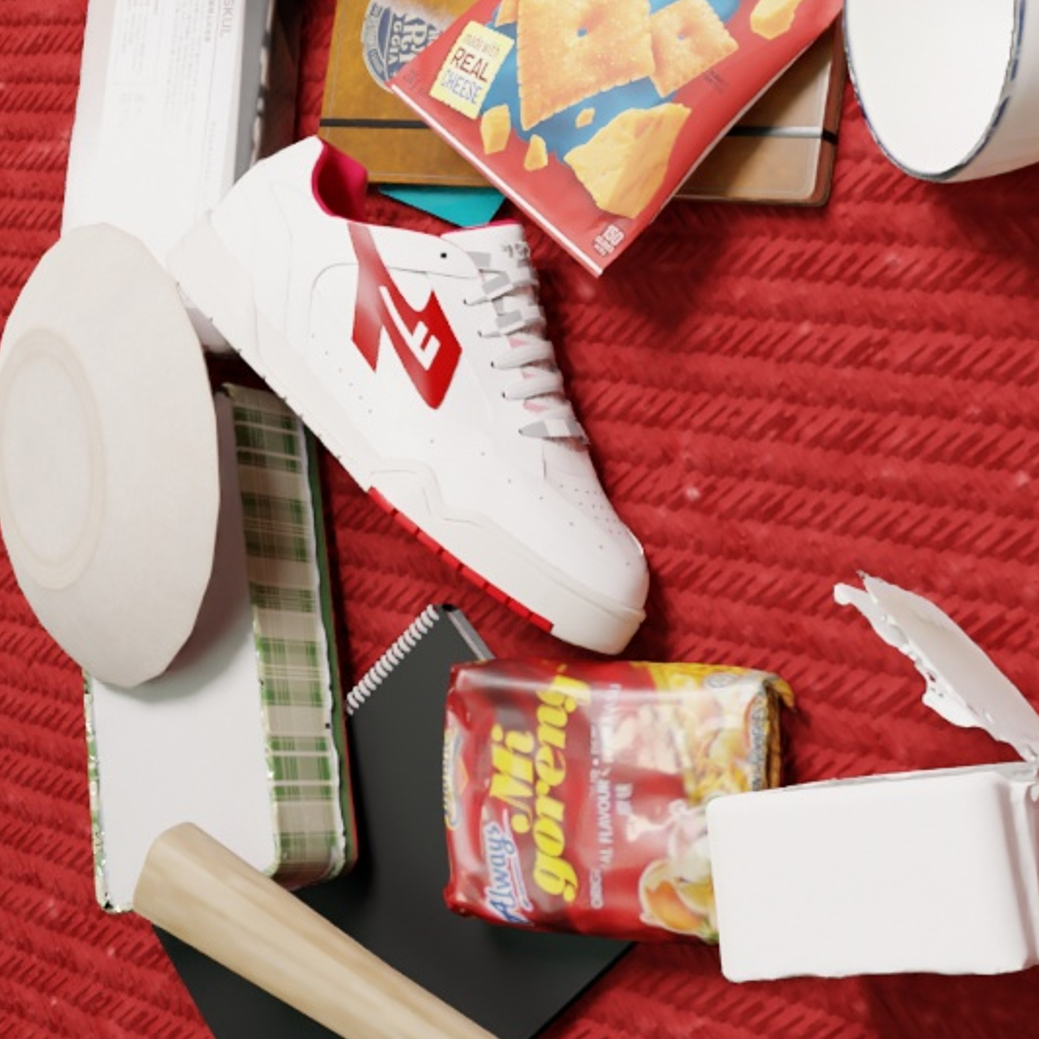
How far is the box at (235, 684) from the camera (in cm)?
74.6
